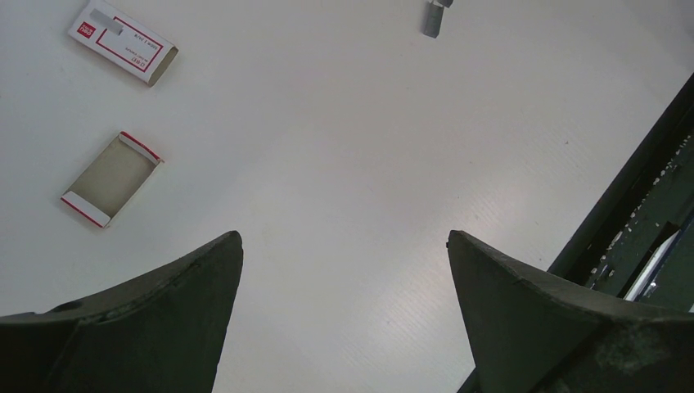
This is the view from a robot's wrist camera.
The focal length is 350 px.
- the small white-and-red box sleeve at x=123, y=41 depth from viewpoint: 11.0 inches
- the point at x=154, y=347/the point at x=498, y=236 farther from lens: The point at x=498, y=236
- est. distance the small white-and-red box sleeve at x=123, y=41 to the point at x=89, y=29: 1.0 inches
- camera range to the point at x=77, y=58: 11.1 inches
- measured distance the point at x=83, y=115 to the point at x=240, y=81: 4.9 inches
